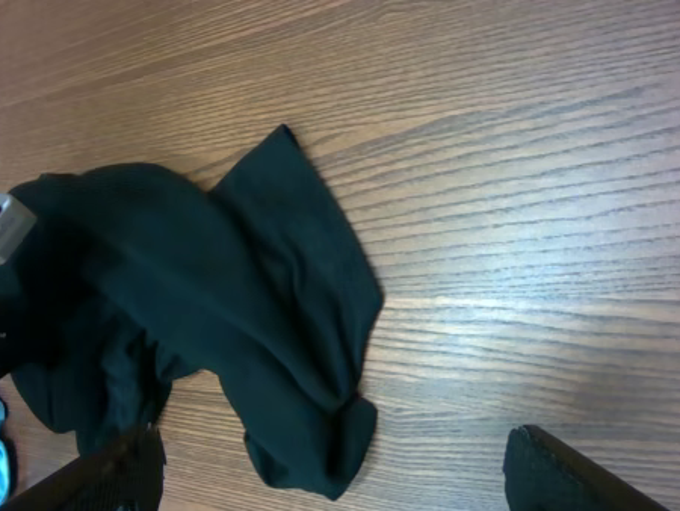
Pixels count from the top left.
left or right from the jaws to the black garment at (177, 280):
Left.
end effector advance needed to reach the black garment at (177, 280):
25 centimetres.
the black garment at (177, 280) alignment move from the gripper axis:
11 centimetres to the left, 8 centimetres down.
